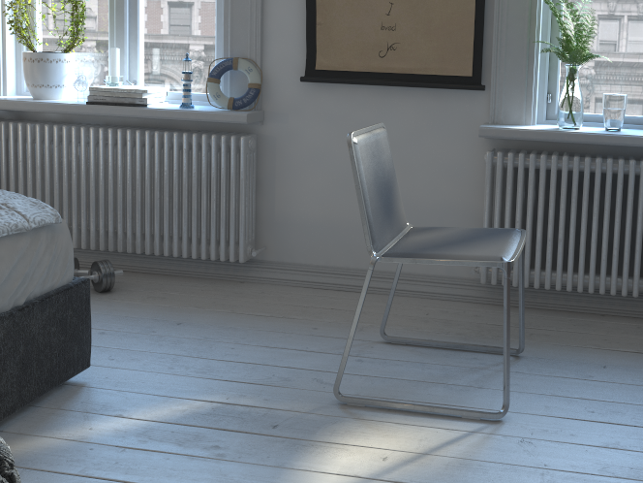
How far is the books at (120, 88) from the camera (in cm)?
376.2
